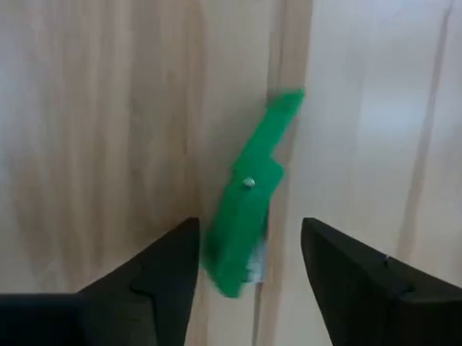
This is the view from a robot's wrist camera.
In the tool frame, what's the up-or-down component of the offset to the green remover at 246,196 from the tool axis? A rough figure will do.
Offset is 13 mm up.
